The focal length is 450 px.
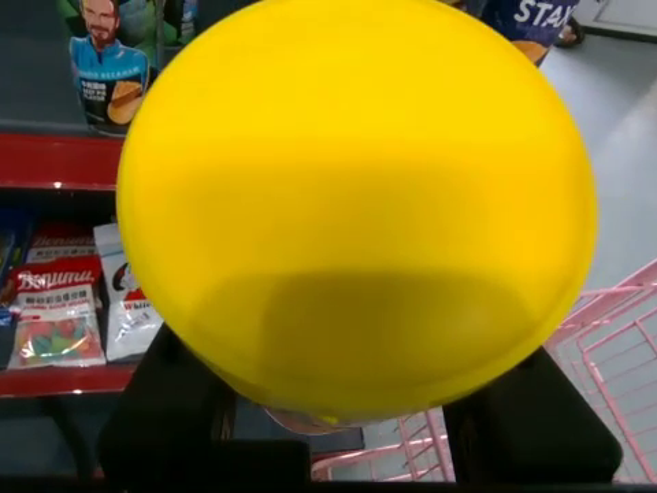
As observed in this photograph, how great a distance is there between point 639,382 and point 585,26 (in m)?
2.558

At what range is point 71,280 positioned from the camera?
65.5 cm

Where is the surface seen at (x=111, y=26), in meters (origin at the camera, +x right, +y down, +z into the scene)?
(-0.137, -0.139, 0.277)

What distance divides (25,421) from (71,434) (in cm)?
10.2

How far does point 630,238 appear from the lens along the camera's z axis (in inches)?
77.96

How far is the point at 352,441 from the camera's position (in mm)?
1061

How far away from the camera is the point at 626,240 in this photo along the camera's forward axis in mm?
1970

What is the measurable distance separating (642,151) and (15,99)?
2709mm

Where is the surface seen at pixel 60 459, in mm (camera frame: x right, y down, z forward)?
(-536, 428, 870)

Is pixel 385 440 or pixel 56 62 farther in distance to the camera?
pixel 385 440

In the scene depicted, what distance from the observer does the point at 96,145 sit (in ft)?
1.100

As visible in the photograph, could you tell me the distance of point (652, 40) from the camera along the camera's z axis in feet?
10.011

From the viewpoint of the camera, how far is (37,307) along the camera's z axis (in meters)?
0.631

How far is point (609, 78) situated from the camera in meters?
2.755

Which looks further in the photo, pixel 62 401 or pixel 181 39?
pixel 62 401

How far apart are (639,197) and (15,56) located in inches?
95.44

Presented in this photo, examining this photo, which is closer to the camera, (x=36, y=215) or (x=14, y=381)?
(x=14, y=381)
